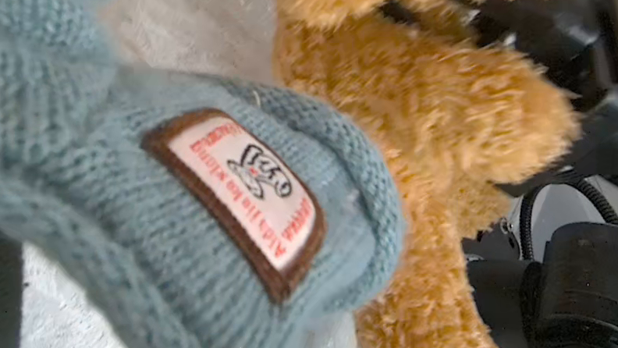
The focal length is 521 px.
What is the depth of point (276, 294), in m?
0.08
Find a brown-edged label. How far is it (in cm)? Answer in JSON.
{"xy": [233, 202], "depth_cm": 8.5}
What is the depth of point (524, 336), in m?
0.30
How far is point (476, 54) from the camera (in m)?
0.20
